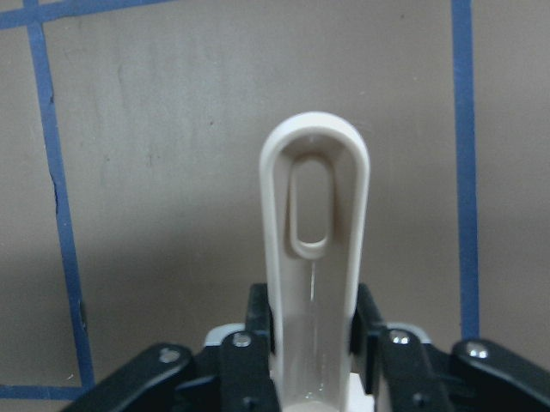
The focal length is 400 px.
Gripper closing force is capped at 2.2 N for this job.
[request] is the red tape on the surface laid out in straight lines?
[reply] The lines are straight, but the tape is blue.
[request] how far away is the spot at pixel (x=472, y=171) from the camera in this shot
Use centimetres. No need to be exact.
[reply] 21 centimetres
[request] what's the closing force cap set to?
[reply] 2.2 N
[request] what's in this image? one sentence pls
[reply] A black gripper holds a pale, off-white plastic handle with an oval slot near its rounded end, above a brownish-grey surface marked with blue tape.
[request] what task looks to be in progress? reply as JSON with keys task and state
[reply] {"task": "grasping or moving a pale plastic handled tool", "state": "handle between the gripper fingers"}
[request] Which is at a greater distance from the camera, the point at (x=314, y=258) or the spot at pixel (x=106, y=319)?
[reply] the spot at pixel (x=106, y=319)
